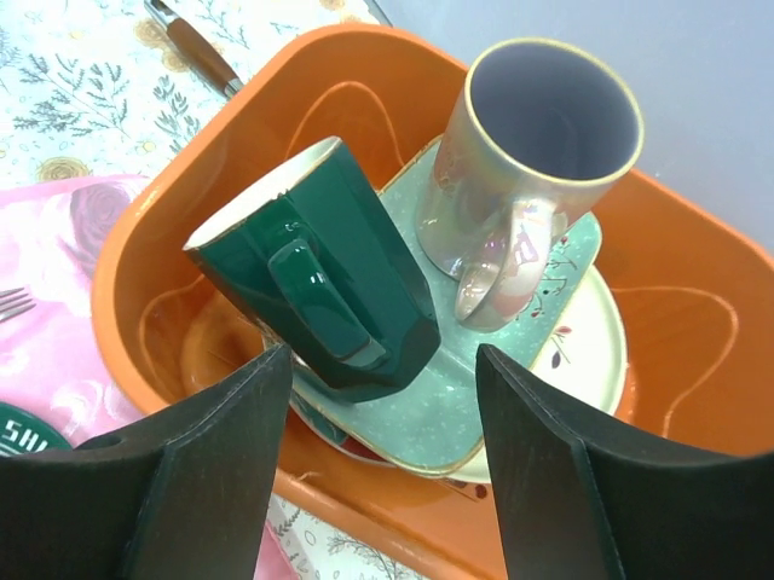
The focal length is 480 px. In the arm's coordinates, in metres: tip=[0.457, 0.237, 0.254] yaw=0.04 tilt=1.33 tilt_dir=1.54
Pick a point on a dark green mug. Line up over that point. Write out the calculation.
Dark green mug: pixel (307, 253)
Spot straight below the gripper: (327, 419)
Error right in the picture: about -0.026 m
Error up in the picture: about 0.034 m
Picture right, in the arm's axes = (cos(yaw), sin(yaw)) = (cos(0.04), sin(0.04)) = (0.999, 0.040)
Picture up, in the arm's axes = (-sin(yaw), cos(yaw)) = (-0.040, 0.999)
Move = error right * picture right + error up * picture up = -0.026 * (0.999, 0.040) + 0.034 * (-0.040, 0.999) = (-0.027, 0.033) m
Goal = tip + move = (0.457, 0.237) + (-0.027, 0.033) = (0.430, 0.270) m
Distance to move = sqrt((-0.027)^2 + 0.033^2) = 0.043 m
Lined up before moving (within 0.02 m)? 0.043 >= 0.02, so no
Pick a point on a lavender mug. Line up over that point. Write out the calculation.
Lavender mug: pixel (544, 132)
Spot straight below the gripper: (327, 419)
Error right in the picture: about 0.089 m
Error up in the picture: about 0.133 m
Picture right, in the arm's axes = (cos(yaw), sin(yaw)) = (cos(0.04), sin(0.04)) = (0.999, 0.040)
Picture up, in the arm's axes = (-sin(yaw), cos(yaw)) = (-0.040, 0.999)
Move = error right * picture right + error up * picture up = 0.089 * (0.999, 0.040) + 0.133 * (-0.040, 0.999) = (0.084, 0.136) m
Goal = tip + move = (0.457, 0.237) + (0.084, 0.136) = (0.541, 0.373) m
Distance to move = sqrt(0.084^2 + 0.136^2) = 0.160 m
Lined up before moving (within 0.02 m)? 0.160 >= 0.02, so no
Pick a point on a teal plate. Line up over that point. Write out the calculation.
Teal plate: pixel (423, 428)
Spot straight below the gripper: (327, 419)
Error right in the picture: about 0.051 m
Error up in the picture: about -0.003 m
Picture right, in the arm's axes = (cos(yaw), sin(yaw)) = (cos(0.04), sin(0.04)) = (0.999, 0.040)
Picture up, in the arm's axes = (-sin(yaw), cos(yaw)) = (-0.040, 0.999)
Move = error right * picture right + error up * picture up = 0.051 * (0.999, 0.040) + (-0.003) * (-0.040, 0.999) = (0.051, -0.001) m
Goal = tip + move = (0.457, 0.237) + (0.051, -0.001) = (0.508, 0.236) m
Distance to move = sqrt(0.051^2 + (-0.001)^2) = 0.051 m
Lined up before moving (within 0.02 m)? 0.051 >= 0.02, so no
